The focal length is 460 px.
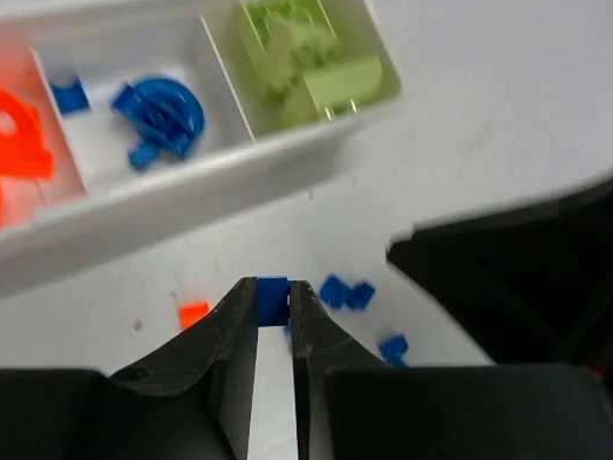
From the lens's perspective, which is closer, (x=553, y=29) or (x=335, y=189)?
(x=335, y=189)

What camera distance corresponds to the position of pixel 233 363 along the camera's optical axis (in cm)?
8.9

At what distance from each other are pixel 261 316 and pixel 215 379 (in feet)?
0.18

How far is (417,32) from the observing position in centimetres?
35.0

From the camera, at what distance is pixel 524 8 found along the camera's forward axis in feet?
1.29

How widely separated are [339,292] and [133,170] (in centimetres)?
13.9

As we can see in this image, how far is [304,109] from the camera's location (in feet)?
0.79

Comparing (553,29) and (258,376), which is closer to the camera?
(258,376)

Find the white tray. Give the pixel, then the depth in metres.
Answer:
(171,209), 0.264 metres

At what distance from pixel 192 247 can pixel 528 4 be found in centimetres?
35.1

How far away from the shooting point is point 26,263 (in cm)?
23.4

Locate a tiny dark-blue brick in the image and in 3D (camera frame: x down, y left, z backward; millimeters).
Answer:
(271, 302), at (20, 10, -129)

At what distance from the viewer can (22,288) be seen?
0.23 m

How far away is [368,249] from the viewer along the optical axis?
0.30 m

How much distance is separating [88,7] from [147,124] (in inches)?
2.32

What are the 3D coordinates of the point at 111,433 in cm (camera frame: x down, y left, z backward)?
(1.8, 1.7, -4.0)

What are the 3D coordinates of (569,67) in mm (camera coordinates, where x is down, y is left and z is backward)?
(-139, -224, -394)

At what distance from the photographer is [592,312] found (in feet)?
0.46

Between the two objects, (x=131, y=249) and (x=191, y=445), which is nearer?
(x=191, y=445)
